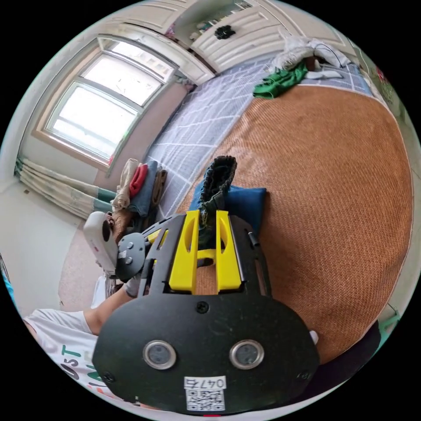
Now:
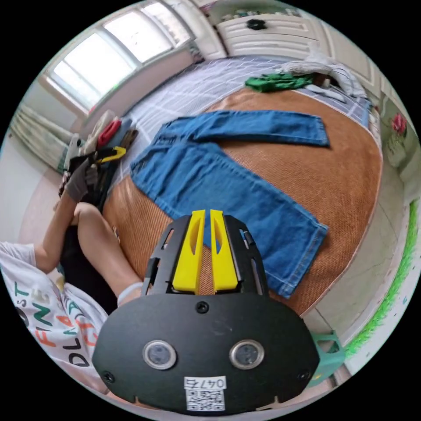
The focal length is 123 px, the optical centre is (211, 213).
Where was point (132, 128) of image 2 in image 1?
[159, 170]
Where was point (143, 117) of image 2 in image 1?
[165, 157]
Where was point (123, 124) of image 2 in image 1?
[150, 168]
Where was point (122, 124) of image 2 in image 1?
[149, 168]
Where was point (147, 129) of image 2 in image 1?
[175, 168]
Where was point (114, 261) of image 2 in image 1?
hidden
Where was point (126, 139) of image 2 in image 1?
[158, 182]
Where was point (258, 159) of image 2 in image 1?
[313, 170]
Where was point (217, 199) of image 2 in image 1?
[292, 225]
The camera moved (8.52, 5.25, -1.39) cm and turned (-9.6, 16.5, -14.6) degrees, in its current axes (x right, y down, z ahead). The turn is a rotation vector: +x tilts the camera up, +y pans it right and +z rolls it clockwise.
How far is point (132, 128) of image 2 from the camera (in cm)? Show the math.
Match in image 1: (159, 170)
Lens distortion: too large to triangulate
Estimated depth: about 65.6 cm
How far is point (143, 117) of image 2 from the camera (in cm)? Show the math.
Match in image 1: (165, 157)
Lens distortion: too large to triangulate
Estimated depth: about 81.1 cm
